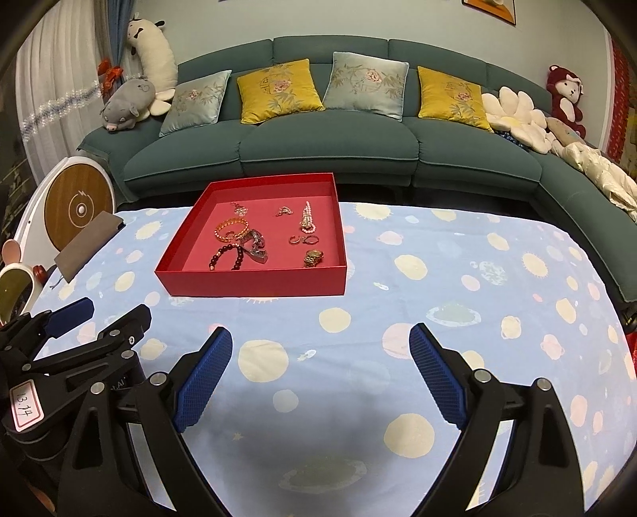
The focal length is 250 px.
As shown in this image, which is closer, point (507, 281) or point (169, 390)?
point (169, 390)

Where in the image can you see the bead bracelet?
(227, 256)

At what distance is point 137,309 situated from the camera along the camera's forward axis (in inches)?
4.85

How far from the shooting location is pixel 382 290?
0.291 m

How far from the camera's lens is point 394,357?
228 mm

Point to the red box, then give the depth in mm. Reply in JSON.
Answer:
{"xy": [254, 280], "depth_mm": 267}

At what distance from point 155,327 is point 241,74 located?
145.8 cm

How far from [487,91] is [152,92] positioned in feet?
6.741

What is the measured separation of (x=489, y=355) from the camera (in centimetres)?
21.2

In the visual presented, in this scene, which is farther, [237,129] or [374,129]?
[237,129]

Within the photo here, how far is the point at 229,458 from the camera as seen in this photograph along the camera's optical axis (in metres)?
0.153

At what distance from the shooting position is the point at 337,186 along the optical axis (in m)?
1.271

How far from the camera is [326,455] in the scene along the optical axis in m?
0.160

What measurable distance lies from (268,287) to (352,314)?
0.101 metres

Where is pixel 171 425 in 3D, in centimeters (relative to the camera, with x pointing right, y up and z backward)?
(-4.2, -4.8, -4.8)

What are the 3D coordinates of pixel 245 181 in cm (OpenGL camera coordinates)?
(-13.6, 14.3, -42.9)

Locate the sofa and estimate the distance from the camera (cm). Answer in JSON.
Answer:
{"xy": [319, 150], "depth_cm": 83.8}

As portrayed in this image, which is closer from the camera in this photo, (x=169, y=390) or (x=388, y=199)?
(x=169, y=390)

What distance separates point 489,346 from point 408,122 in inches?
42.08

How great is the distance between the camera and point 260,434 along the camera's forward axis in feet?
0.571
